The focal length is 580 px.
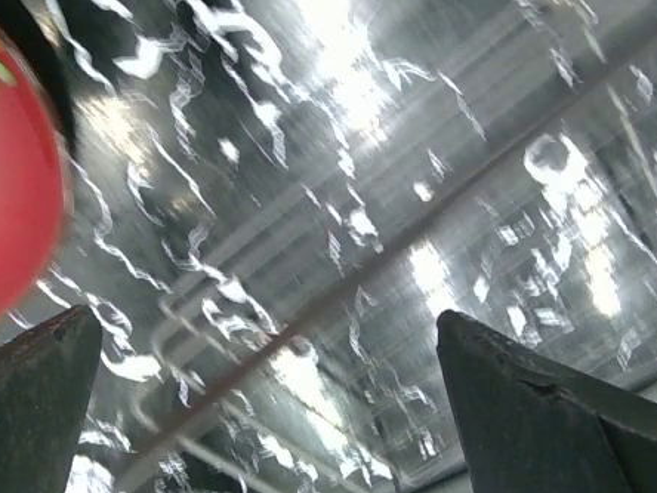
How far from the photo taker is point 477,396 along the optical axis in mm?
126

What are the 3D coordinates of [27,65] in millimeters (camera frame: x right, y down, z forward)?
(-94, -57, 172)

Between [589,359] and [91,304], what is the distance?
0.969 ft

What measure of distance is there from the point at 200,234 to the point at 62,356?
0.436 ft

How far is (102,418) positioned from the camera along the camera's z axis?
0.29 m

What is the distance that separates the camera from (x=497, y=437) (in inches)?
4.49

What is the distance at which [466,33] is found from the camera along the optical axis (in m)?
0.23

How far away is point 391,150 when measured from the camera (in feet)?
0.81

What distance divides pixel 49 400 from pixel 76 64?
0.13 meters

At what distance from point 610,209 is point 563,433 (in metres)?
0.24

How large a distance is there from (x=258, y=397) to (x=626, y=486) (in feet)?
0.83

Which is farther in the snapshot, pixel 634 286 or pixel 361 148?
pixel 634 286

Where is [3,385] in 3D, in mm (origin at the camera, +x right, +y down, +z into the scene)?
(-53, 23, 89)

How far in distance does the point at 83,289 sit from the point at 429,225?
16.0 centimetres

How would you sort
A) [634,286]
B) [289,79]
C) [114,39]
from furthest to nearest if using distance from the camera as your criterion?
[634,286] > [289,79] > [114,39]

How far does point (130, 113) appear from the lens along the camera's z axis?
208mm

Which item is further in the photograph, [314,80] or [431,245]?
[431,245]

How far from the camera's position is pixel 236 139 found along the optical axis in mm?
226

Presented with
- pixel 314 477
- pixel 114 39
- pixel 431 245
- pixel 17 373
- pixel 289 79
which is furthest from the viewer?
pixel 314 477

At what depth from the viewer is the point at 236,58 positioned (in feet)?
0.68

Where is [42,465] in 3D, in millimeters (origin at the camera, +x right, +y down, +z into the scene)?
(-55, 42, 106)

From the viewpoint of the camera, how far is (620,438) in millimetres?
76

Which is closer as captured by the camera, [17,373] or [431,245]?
[17,373]
